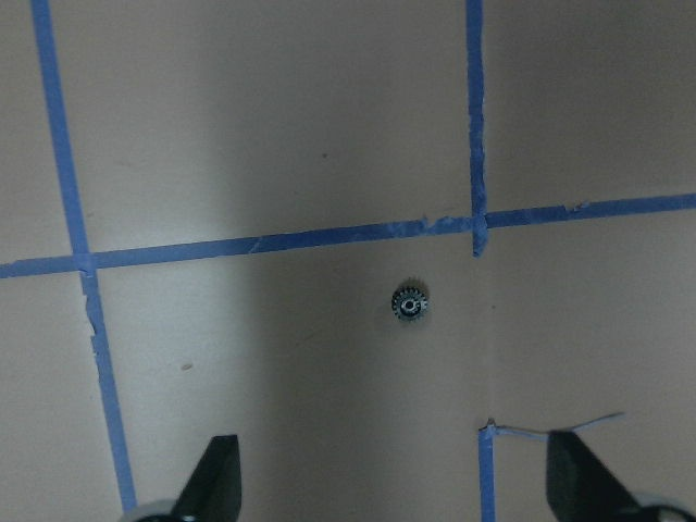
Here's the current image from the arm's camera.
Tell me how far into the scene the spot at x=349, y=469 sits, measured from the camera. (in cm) It's 33.6cm away.
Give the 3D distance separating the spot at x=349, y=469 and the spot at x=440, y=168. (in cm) Around 20.6cm.
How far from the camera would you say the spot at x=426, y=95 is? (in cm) The depth is 29.2cm.
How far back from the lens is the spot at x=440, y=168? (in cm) About 30.1cm from the camera.
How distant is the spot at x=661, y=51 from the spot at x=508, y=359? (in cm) 20.7cm or so.
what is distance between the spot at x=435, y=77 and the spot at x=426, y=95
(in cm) Just about 1.1cm.
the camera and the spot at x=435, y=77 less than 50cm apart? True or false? true
